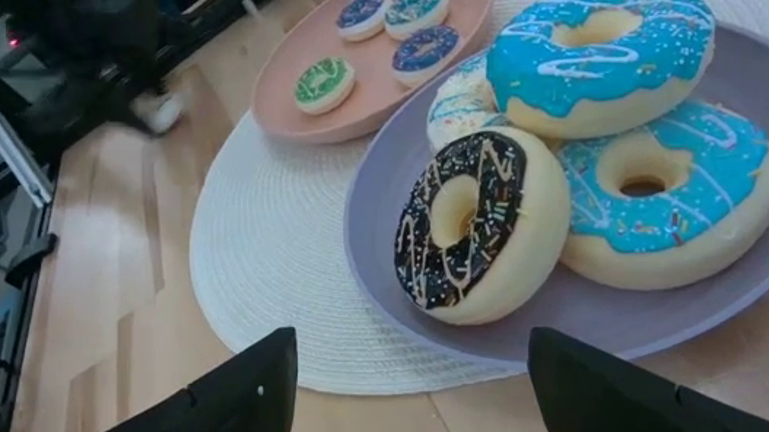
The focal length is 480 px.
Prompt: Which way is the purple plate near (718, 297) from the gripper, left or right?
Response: right

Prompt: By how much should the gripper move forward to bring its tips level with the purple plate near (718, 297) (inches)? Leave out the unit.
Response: 2

